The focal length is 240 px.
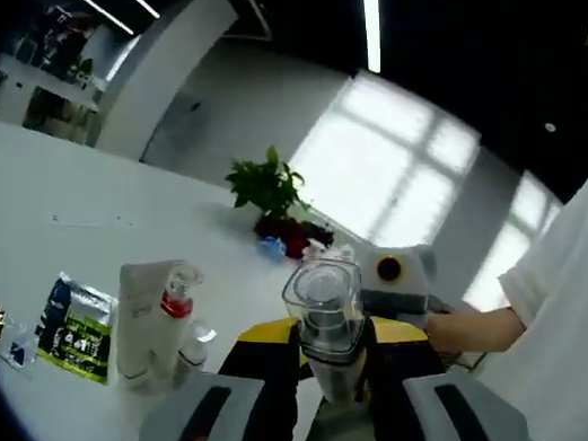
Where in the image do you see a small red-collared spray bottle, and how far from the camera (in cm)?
[176,301], 22.1 cm

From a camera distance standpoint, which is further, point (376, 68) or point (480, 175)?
point (376, 68)

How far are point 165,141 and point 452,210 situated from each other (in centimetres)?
366.3

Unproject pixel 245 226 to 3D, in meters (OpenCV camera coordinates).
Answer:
(-0.234, 0.027, 1.135)

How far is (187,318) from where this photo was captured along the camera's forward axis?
9.13 inches

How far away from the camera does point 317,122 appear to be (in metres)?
2.430

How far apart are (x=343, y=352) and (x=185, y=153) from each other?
3233 millimetres

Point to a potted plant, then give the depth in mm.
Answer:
(268,186), 1056 mm

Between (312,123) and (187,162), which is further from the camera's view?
(187,162)

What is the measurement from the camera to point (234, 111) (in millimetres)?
2687

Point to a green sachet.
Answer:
[78,327]

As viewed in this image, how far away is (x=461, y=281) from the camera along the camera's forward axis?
1.882 m

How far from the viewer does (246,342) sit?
0.087m

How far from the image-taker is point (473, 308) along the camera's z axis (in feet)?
5.940

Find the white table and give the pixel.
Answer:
(76, 200)

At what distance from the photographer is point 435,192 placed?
2058mm

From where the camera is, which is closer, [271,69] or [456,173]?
[456,173]

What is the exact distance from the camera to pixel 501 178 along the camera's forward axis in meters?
1.800

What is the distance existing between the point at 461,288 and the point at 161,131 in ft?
13.874

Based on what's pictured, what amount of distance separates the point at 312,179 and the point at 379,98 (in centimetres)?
119.8

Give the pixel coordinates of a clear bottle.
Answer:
[326, 318]

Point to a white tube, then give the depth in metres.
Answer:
[146,318], 0.176 metres

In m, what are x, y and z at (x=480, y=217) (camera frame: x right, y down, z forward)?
(1.856, -0.030, 1.866)
